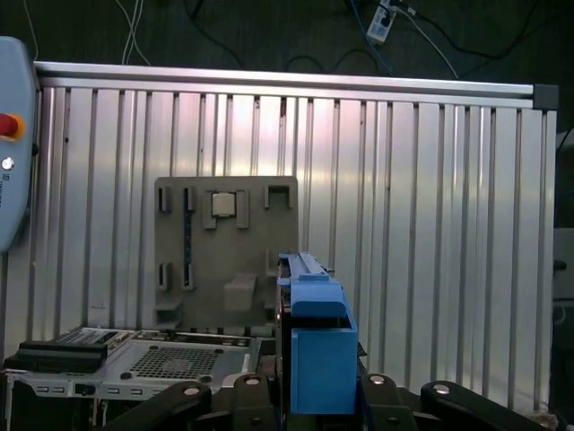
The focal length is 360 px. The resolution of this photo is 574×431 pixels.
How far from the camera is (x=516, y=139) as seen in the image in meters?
0.540

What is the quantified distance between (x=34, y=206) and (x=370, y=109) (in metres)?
0.519

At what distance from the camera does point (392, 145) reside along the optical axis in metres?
0.533

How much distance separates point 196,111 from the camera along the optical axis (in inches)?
20.74

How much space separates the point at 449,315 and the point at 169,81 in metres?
0.547

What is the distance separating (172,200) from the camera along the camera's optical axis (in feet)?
1.685

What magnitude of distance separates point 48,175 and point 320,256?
0.418 meters

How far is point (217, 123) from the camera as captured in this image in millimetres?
528

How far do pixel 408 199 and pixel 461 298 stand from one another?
0.169 meters

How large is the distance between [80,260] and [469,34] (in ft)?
5.159

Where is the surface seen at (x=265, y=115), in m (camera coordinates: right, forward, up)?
(-0.028, 0.529, 0.155)

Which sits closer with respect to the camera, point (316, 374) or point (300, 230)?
point (316, 374)

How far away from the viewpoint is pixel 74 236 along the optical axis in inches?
20.42

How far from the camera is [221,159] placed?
0.526 m

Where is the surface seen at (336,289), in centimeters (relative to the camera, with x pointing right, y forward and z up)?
(1.8, 12.4, -2.4)

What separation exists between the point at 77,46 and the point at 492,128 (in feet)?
4.902

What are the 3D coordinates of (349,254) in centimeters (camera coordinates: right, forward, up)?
(9.5, 52.8, -5.2)

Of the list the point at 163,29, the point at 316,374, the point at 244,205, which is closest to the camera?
the point at 316,374

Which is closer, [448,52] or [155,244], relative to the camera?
[155,244]

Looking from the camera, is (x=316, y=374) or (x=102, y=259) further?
(x=102, y=259)

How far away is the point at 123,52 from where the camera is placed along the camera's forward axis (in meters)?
1.364

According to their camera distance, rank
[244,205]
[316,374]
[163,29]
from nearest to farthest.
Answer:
[316,374], [244,205], [163,29]

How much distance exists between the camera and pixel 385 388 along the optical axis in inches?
4.26
